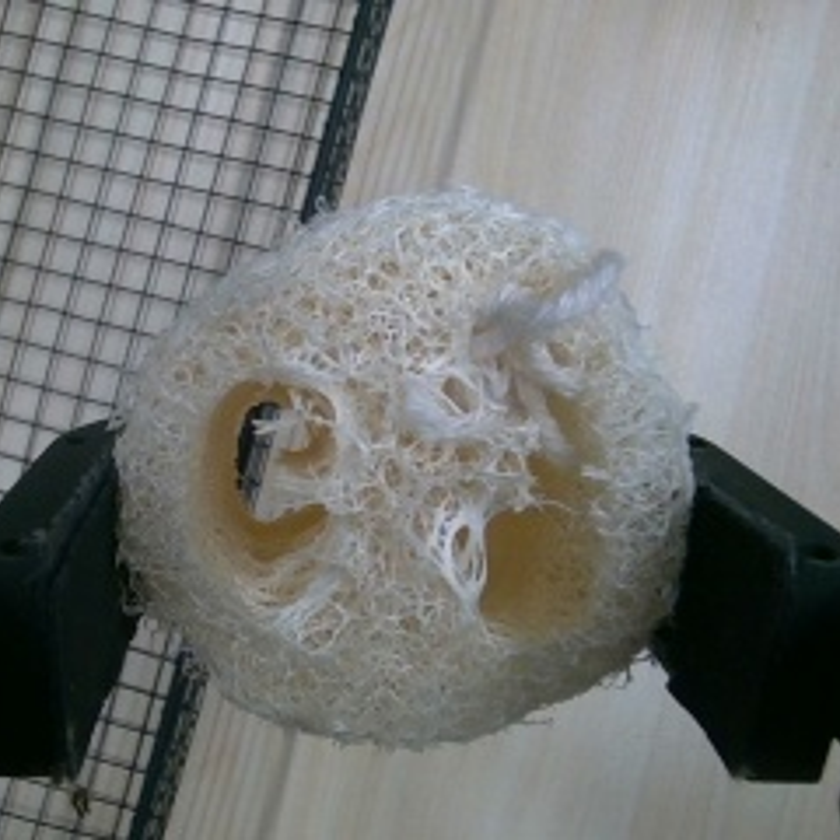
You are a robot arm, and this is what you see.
Input: How wide must the gripper open to fit around the pale round loofah sponge (cm)?
Output: 6.1 cm.
Input: What distance separates the pale round loofah sponge from the camera (cm)?
Output: 7.9 cm.
